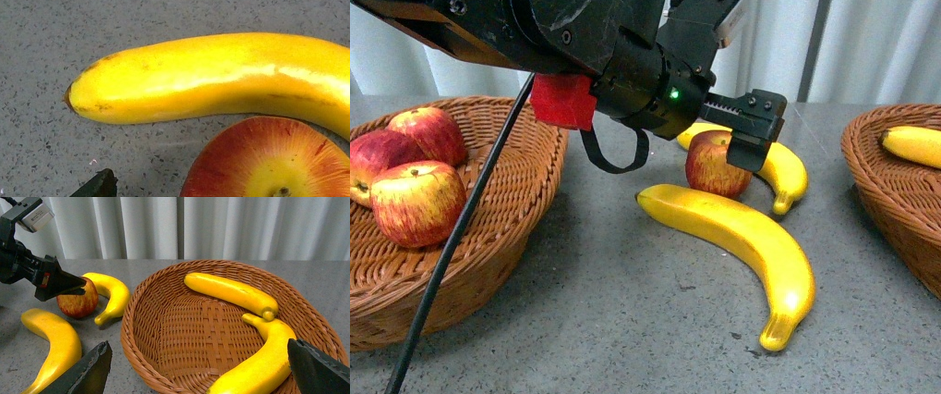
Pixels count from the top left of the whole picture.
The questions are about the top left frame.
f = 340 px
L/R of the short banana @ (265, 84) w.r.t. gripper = Right.
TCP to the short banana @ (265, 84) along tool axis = 7 centimetres.
